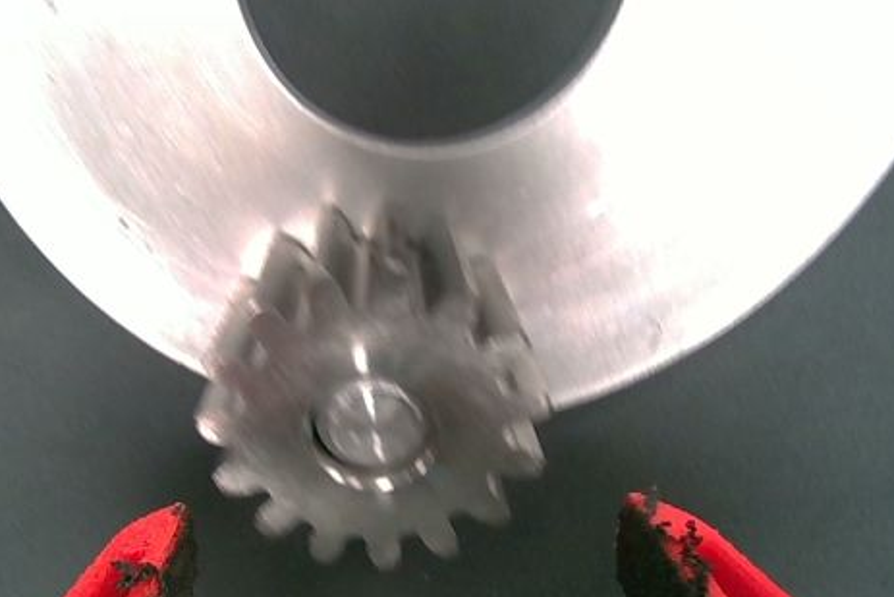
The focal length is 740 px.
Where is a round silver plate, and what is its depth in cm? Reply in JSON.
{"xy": [759, 82], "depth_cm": 9.9}
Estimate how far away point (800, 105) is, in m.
0.100
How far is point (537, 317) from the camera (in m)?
0.114
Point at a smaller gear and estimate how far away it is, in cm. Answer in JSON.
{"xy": [373, 400], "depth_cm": 9.4}
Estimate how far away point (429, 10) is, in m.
0.102
